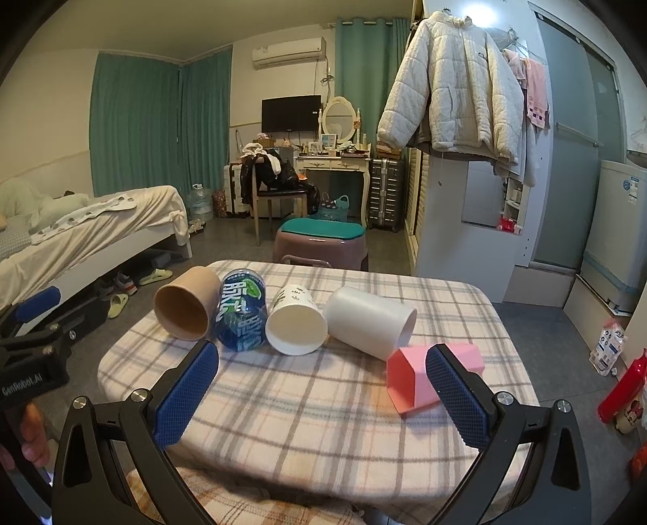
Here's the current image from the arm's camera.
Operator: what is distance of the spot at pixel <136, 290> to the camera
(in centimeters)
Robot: Somewhere near 133.1 centimeters.
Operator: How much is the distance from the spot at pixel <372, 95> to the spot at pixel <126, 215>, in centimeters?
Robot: Around 254.1 centimeters, point to point.
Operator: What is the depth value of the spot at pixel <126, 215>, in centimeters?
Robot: Somewhere near 113.8 centimeters.
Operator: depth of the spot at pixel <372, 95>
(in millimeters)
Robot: Depth: 2167 millimeters.
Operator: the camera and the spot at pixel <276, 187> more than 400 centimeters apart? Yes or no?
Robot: No.
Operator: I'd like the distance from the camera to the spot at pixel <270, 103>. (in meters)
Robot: 2.449 meters or so.
